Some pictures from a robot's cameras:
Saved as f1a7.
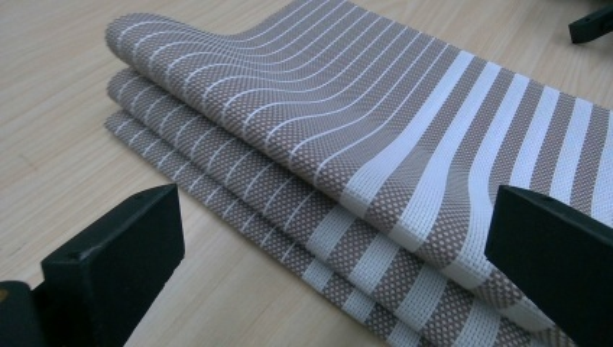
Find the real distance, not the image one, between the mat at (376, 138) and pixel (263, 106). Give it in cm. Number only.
7.1
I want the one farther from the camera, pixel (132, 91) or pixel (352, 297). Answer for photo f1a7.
pixel (132, 91)
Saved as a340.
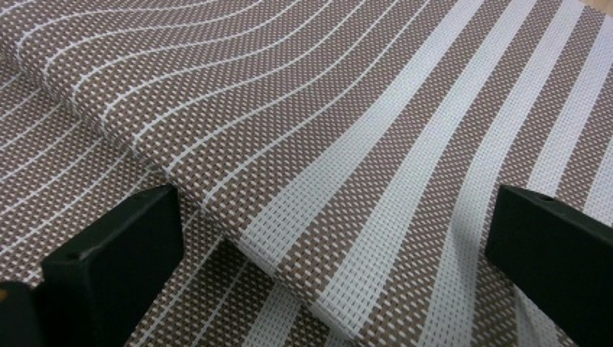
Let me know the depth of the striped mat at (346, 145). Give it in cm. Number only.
10.7
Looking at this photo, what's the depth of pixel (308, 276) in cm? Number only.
7.9
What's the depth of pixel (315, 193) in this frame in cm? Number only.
9.1
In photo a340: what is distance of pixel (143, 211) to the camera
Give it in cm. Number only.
6.7
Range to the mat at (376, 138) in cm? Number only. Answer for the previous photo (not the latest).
18.1
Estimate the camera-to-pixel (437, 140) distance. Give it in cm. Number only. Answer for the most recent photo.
12.2
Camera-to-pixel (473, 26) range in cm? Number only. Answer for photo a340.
16.7
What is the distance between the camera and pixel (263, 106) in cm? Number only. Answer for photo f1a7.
14.3
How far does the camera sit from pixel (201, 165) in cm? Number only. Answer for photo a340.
8.8
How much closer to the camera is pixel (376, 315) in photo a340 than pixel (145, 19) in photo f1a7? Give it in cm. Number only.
9.7
